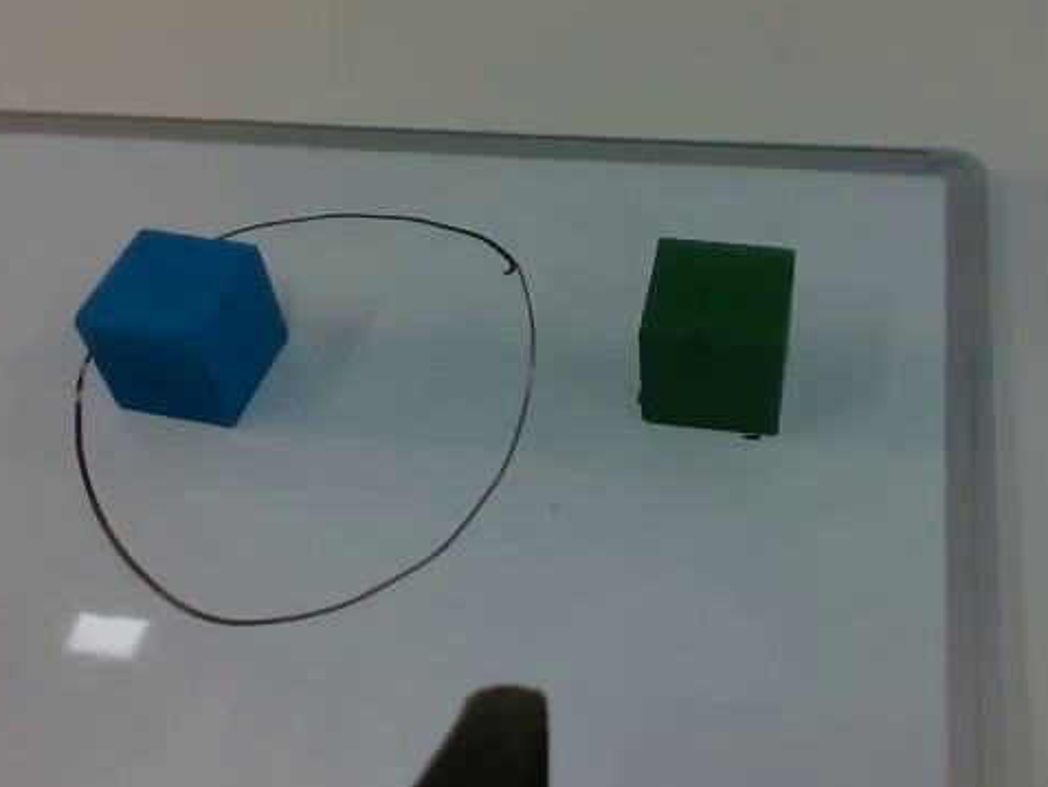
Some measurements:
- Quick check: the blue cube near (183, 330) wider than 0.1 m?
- no
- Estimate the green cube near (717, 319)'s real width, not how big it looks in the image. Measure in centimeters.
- 4.9 cm
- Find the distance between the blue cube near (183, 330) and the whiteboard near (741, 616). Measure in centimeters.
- 21.4 cm
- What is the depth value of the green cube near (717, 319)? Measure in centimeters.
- 45.0 cm
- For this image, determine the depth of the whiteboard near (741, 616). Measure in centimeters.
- 43.1 cm
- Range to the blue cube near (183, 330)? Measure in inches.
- 18.3 in
